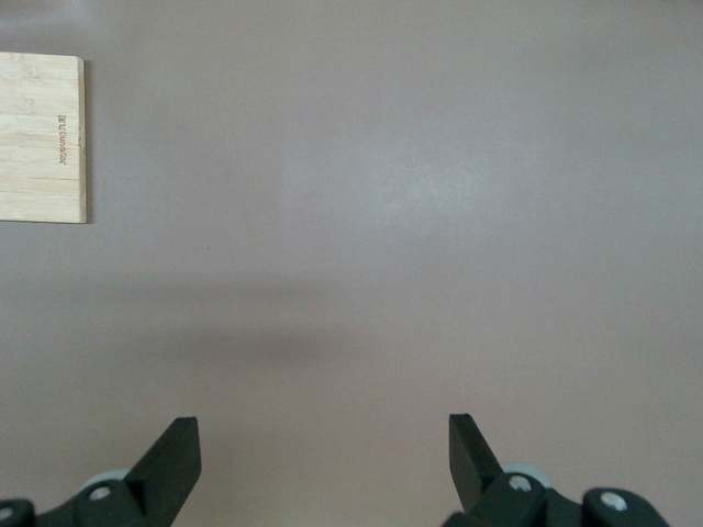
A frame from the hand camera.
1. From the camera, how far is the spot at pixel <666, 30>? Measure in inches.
24.7
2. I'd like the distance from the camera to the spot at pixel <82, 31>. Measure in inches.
24.3
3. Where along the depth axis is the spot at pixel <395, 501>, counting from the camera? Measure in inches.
27.1
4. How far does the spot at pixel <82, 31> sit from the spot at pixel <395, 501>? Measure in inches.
34.2
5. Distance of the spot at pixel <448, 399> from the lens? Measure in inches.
26.6
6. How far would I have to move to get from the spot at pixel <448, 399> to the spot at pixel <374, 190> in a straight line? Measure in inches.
13.7
